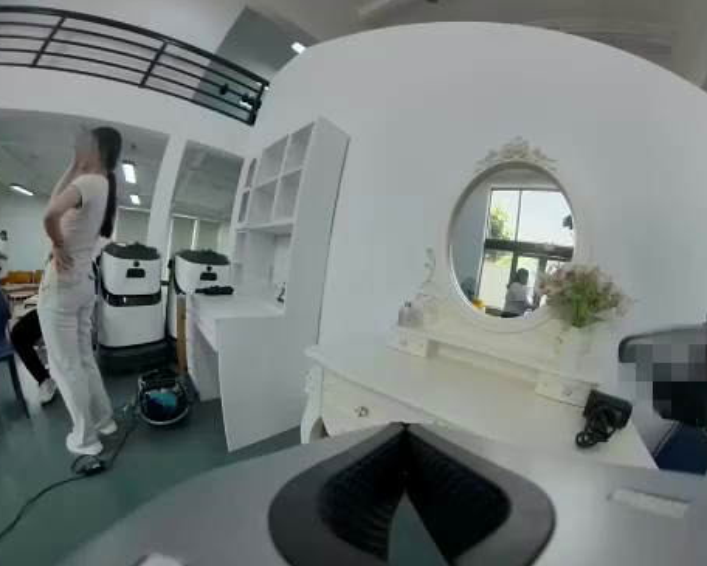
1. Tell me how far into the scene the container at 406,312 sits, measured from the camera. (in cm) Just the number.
86.1
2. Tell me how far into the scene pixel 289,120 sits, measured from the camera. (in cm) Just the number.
203.5
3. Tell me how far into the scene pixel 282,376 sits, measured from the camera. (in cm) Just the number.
130.4
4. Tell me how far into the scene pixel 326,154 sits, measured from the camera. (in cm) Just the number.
132.5
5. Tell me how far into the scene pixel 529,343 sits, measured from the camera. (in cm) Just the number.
61.4
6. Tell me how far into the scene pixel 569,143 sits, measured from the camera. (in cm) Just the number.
54.5
